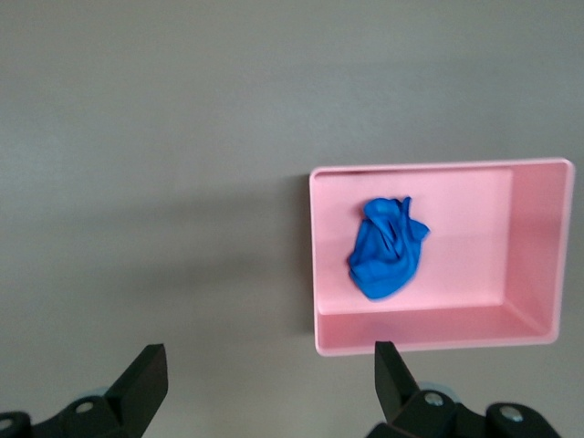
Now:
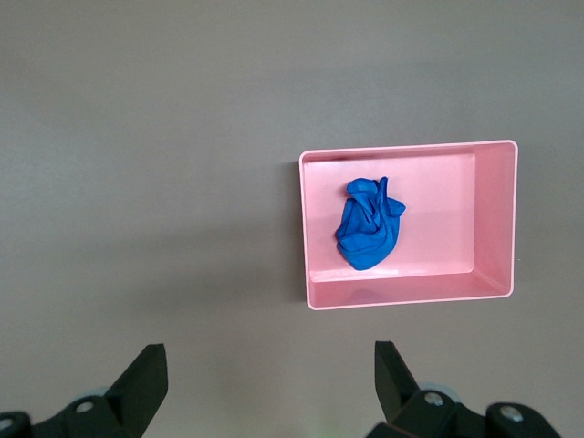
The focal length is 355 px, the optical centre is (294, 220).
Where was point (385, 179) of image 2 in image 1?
[408, 199]
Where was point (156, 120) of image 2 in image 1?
[139, 124]
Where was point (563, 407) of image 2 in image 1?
out of view
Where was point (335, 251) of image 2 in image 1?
[346, 278]
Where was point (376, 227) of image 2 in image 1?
[397, 256]
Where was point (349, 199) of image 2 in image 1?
[365, 220]
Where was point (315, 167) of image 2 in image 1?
[326, 182]
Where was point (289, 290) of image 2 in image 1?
[293, 321]
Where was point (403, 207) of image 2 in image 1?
[427, 230]
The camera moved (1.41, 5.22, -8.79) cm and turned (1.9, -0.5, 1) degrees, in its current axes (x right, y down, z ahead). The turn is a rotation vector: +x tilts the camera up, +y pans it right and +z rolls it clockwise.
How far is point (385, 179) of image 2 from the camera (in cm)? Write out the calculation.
In image 1: (408, 199)
Lens distortion: small
With the camera's turn undone = (408, 199) rotated by (-1.9, 0.5, -1) degrees = (411, 209)
Disparity in y = 209 - 179 = 30 px
Pixels from centre = 209 - 220 = -11 px
Depth = (focal length * move down - pixels from centre * move ahead) / disparity = (355 * 5.22 - (-11) * (-8.79)) / 30 = (1853.1 - 96.69) / 30 = 1756.41 / 30 = 58.5 cm
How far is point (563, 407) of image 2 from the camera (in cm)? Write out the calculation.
In image 1: out of view, so can't triangulate
Estimated depth: about 68.5 cm
